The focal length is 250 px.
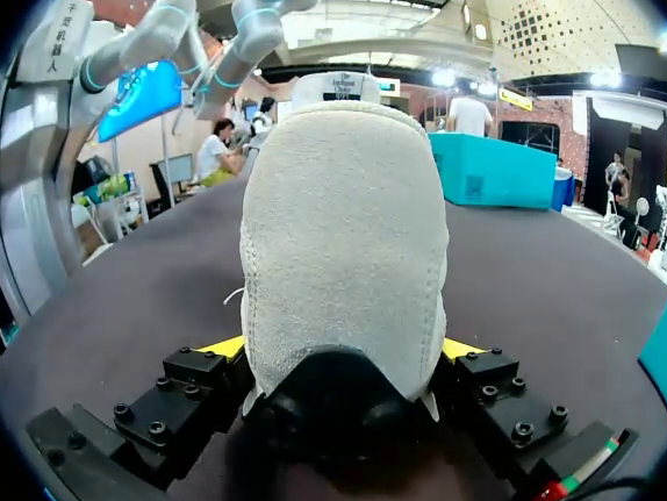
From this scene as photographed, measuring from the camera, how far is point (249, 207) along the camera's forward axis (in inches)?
2.73

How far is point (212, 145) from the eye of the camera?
8.150 ft

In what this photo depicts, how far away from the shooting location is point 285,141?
0.214ft

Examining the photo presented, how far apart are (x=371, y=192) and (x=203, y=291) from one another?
19.0 cm

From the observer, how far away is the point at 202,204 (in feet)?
1.682

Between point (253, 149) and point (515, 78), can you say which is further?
point (515, 78)

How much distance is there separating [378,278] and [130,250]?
15.52 inches

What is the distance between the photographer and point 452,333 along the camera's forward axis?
0.470 ft

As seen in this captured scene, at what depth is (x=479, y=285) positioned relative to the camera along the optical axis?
7.48 inches

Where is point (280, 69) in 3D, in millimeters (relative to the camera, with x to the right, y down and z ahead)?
(-1577, -5218, 5539)

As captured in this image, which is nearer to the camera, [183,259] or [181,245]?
[183,259]

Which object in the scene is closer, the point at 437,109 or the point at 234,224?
the point at 234,224

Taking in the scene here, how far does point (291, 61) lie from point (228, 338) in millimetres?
7325

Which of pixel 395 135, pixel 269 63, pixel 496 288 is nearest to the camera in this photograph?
pixel 395 135

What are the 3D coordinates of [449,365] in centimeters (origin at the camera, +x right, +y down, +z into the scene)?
(4.3, 4.3, 7.7)

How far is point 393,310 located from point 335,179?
3.9cm

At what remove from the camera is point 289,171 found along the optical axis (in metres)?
0.065

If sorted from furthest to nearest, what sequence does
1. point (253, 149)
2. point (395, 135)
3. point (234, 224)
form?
point (253, 149) → point (234, 224) → point (395, 135)

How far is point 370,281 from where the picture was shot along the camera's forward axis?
6.5 cm

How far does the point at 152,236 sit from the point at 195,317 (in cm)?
27.6

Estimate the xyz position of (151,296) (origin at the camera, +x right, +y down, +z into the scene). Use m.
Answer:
(-0.174, 0.044, 0.184)

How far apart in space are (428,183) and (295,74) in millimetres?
7566

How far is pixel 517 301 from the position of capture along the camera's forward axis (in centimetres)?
16.2
